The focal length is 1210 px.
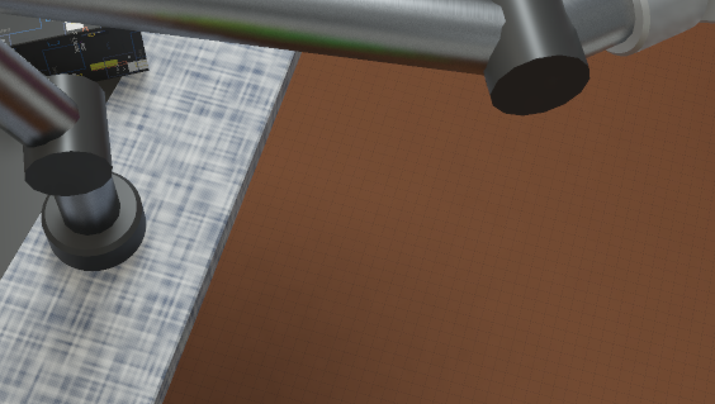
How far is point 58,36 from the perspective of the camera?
1026mm

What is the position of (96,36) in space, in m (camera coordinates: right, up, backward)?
(-0.222, 0.142, -1.039)

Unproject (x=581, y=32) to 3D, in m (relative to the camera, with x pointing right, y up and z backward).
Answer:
(0.135, 0.103, -0.724)

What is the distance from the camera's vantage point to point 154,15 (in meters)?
0.693

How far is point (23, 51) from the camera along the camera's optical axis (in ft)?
3.378

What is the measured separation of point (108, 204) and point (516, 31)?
0.398 m

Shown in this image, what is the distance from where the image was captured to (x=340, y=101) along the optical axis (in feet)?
7.008

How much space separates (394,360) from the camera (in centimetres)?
190.0

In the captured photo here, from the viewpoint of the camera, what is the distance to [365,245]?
6.555 ft

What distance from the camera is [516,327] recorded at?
1932mm

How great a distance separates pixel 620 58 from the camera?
219.8 centimetres

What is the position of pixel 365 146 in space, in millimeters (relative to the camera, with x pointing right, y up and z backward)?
(14, 96, -2092)

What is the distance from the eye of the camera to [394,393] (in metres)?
1.873
